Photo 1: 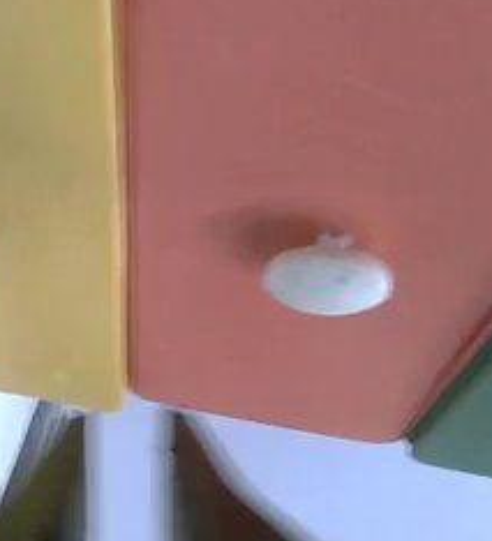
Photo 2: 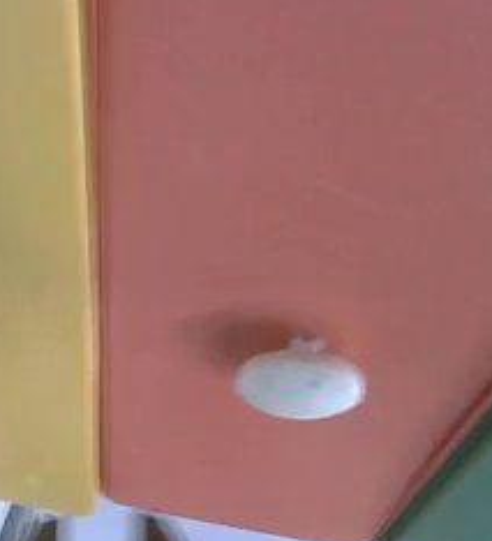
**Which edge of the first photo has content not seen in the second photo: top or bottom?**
bottom

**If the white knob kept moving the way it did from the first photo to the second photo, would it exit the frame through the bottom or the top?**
the bottom

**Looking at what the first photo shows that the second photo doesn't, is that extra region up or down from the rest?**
down

